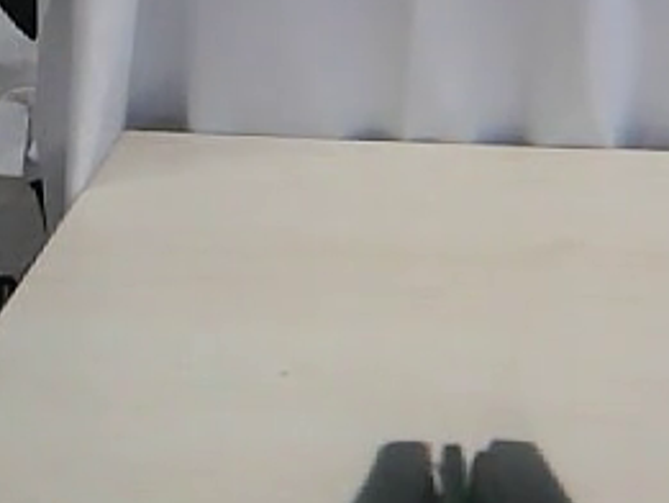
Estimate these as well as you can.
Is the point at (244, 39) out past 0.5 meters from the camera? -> yes
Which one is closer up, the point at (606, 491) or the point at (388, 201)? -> point at (606, 491)
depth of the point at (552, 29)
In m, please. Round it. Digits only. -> 0.67
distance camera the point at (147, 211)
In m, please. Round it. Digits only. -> 0.65
